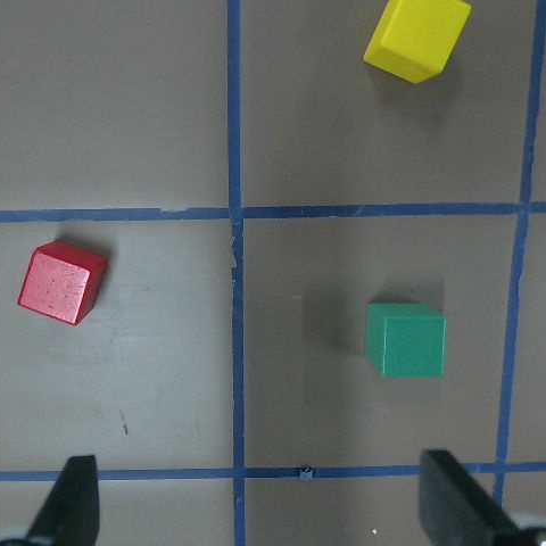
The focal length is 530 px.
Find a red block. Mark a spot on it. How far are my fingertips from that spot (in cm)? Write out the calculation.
Where the fingertips would meet: at (254, 463), depth ≈ 16.0 cm
Red block: at (65, 275), depth ≈ 40.0 cm
Ahead = object depth - fingertip depth = 40.0 - 16.0 = 24.0 cm
Right of the fingertips ≈ -12.6 cm
Down from the fingertips ≈ -5.6 cm
Distance = √(ahead² + right² + down²) = √(24.0² + (-12.6)² + (-5.6)²) = 27.7 cm
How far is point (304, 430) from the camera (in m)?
0.47
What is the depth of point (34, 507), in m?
0.48
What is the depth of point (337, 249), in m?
0.44
